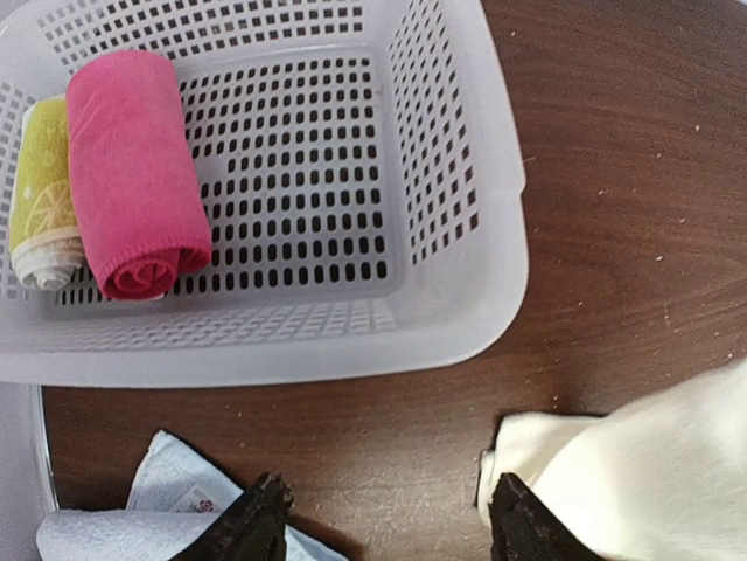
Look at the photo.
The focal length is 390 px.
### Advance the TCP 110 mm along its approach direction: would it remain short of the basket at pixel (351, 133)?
Yep.

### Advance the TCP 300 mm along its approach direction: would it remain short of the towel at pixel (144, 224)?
Nope.

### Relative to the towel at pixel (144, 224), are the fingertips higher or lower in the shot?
Lower.

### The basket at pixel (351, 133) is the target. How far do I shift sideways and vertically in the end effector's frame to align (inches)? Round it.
1 in to the left, 3 in up.

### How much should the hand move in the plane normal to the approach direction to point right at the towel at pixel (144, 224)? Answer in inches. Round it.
5 in to the left, 2 in up.

